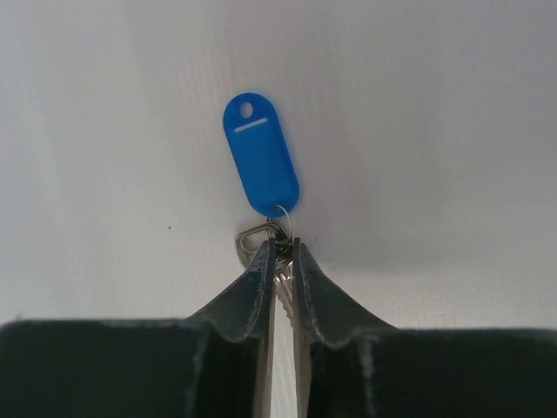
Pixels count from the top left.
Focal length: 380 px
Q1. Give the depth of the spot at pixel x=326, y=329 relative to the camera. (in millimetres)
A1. Approximately 70 mm.

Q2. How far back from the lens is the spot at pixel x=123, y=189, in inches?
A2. 6.9 in from the camera.

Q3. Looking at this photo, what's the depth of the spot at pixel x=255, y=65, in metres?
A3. 0.139 m or so.

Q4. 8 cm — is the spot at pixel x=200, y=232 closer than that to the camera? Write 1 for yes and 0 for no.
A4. 0

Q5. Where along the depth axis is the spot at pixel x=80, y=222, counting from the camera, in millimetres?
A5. The depth is 191 mm.

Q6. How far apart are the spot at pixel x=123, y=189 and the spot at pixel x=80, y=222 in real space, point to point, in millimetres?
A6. About 35 mm, straight-line.

